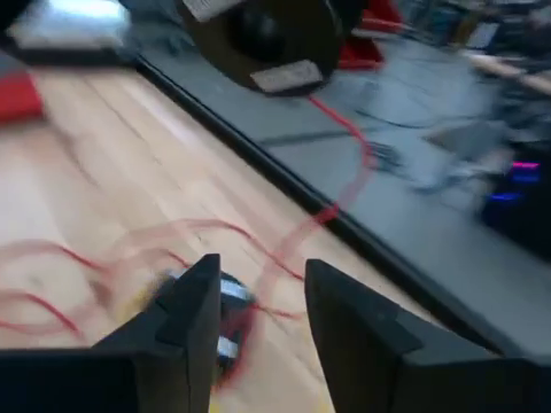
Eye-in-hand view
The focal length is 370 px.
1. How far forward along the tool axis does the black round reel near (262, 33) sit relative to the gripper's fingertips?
The black round reel near (262, 33): 4.8 cm.
